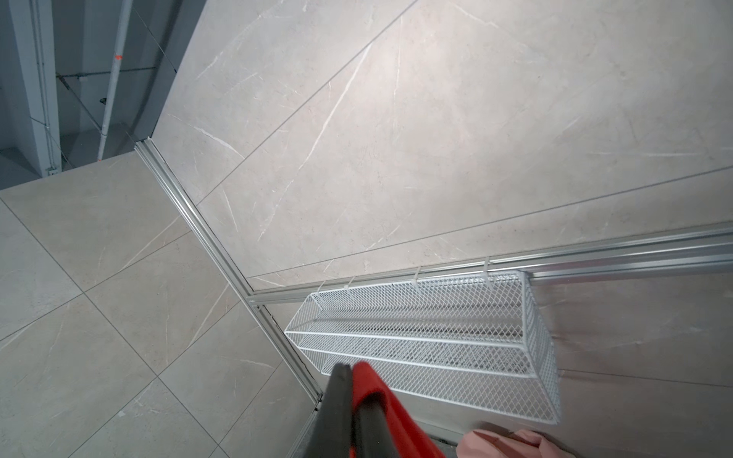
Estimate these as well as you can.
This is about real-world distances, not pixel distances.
1. Please compute the straight-line distance between the spot at pixel (146, 174) and the spot at pixel (186, 70). Roughly is fine. Answer in a sentence.
distance from the spot at pixel (146, 174) to the spot at pixel (186, 70) is roughly 371 millimeters
2. Could you check which is nearer to the camera, the spot at pixel (593, 122) or the spot at pixel (146, 174)? Answer in a sentence.
Comparing the spot at pixel (593, 122) with the spot at pixel (146, 174), the nearer to the camera is the spot at pixel (593, 122).
3. Of the spot at pixel (186, 70) and the spot at pixel (463, 42), which has the smaller depth? Answer in a sentence.
In this photo, of the spot at pixel (186, 70) and the spot at pixel (463, 42), the one closer to the camera is the spot at pixel (463, 42).
4. I'd like the distance from the camera to the spot at pixel (244, 123). Roughly is fine. Answer in a sentence.
In camera coordinates, the spot at pixel (244, 123) has a depth of 479 millimeters.
5. Is the separation between the spot at pixel (499, 23) and the camera under 600 millimeters?
Yes
6. From the camera, how far is the spot at pixel (458, 124)? Roughly is fine. Answer in a sentence.
In camera coordinates, the spot at pixel (458, 124) has a depth of 298 millimeters.
7. The spot at pixel (593, 122) from the spot at pixel (458, 124), distance? Roughly is fine. Answer in a sentence.
From the spot at pixel (593, 122) to the spot at pixel (458, 124) it is 119 millimeters.
